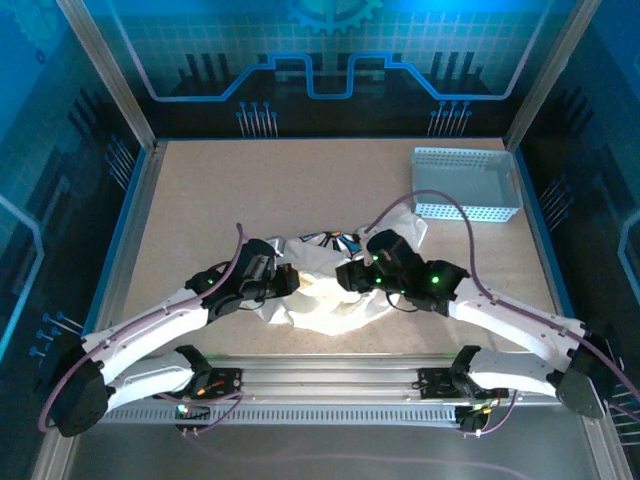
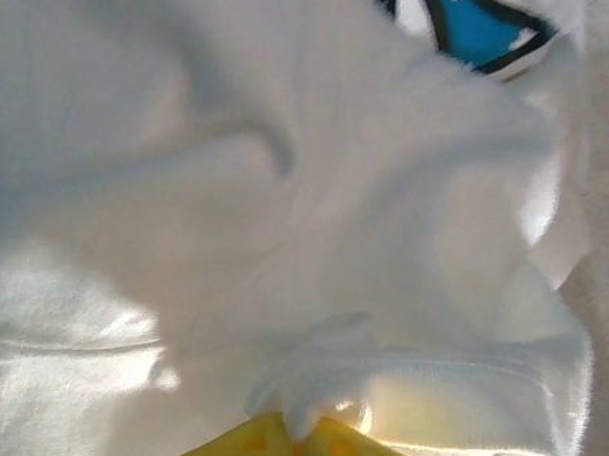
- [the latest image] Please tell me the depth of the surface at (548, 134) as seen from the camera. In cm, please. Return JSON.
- {"value_cm": 17}
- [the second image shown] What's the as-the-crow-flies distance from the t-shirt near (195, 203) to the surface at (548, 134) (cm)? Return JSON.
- {"value_cm": 11}
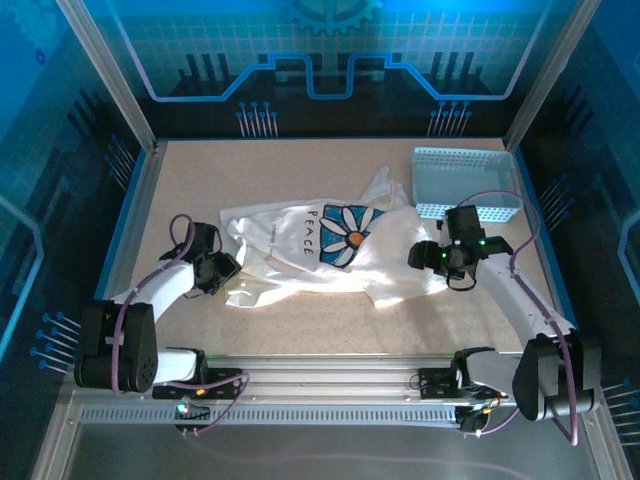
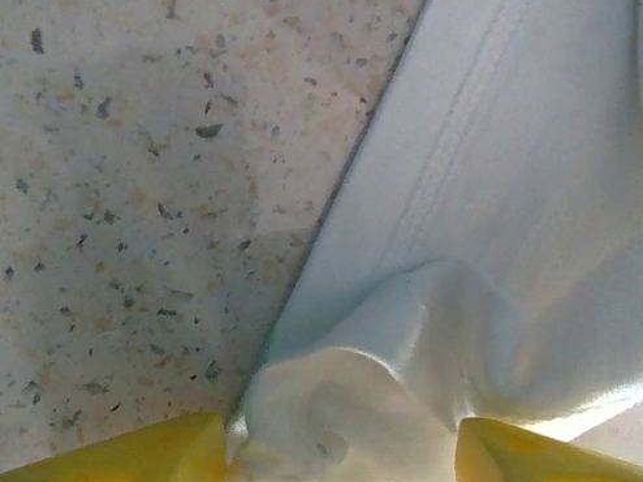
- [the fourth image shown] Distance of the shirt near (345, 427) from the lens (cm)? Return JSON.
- {"value_cm": 10}
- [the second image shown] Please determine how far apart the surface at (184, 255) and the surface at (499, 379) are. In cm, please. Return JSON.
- {"value_cm": 8}
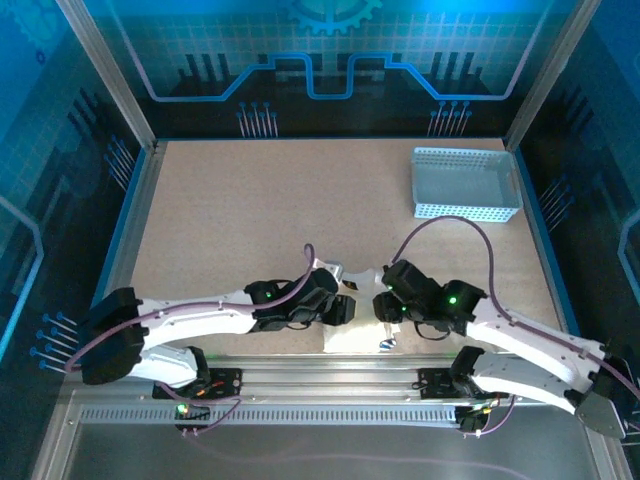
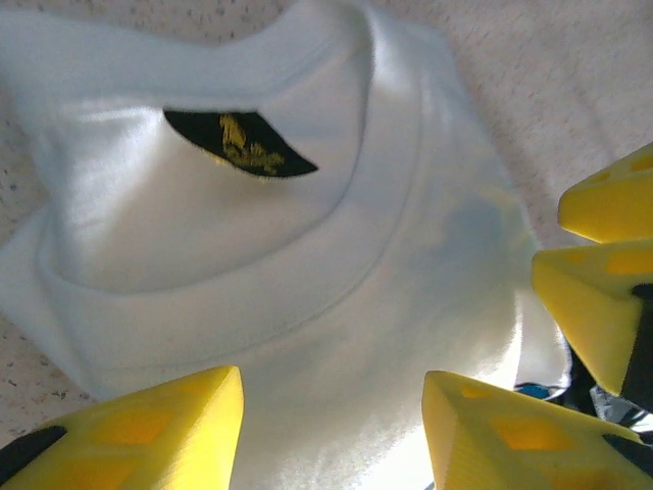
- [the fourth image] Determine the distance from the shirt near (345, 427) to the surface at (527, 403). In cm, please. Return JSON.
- {"value_cm": 4}
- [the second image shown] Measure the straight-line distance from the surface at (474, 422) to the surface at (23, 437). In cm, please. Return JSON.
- {"value_cm": 11}
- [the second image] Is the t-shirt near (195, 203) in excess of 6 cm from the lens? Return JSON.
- {"value": true}
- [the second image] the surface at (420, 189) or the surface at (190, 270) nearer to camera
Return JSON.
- {"value": "surface at (190, 270)"}
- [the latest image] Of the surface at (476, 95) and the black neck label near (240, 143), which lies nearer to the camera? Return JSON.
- {"value": "black neck label near (240, 143)"}
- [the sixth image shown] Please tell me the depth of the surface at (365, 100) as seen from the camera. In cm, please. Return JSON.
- {"value_cm": 17}
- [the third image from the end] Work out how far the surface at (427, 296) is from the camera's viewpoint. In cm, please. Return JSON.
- {"value_cm": 10}
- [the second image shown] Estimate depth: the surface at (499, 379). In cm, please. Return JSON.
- {"value_cm": 13}
